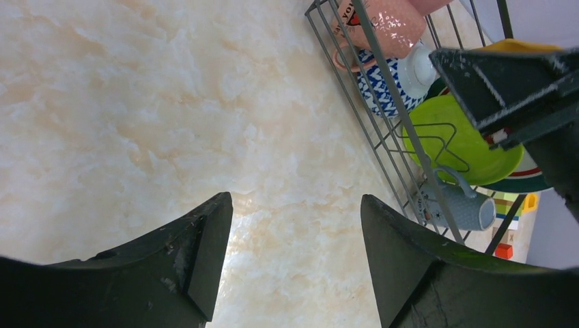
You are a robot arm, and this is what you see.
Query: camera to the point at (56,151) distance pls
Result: 239 mm
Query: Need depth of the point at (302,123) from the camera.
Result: 362 mm
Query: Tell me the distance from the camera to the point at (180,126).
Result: 288 mm
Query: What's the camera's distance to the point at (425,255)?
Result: 75 mm
